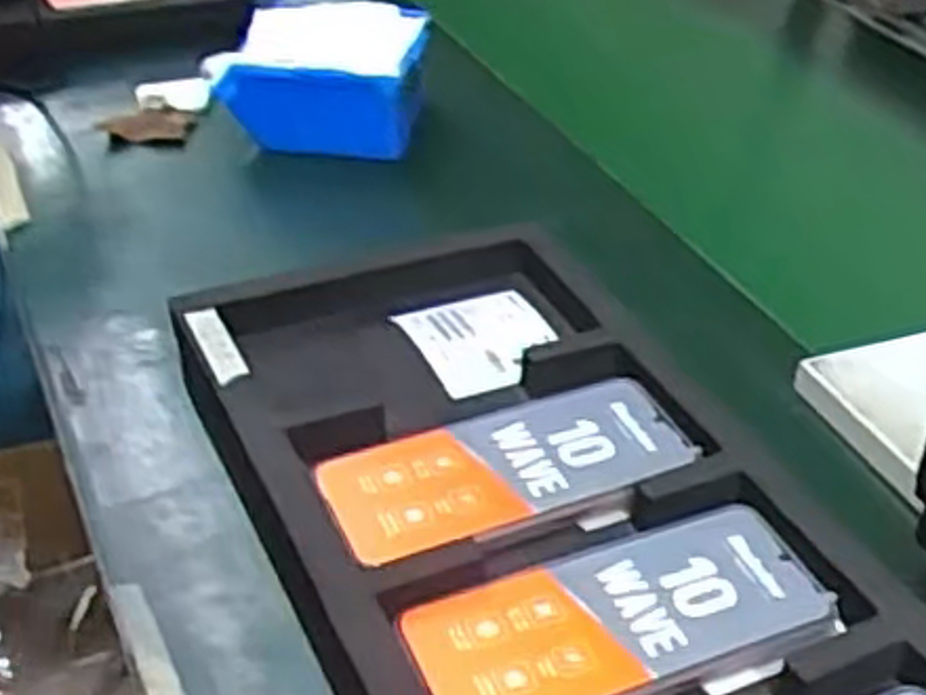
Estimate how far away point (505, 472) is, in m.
0.588
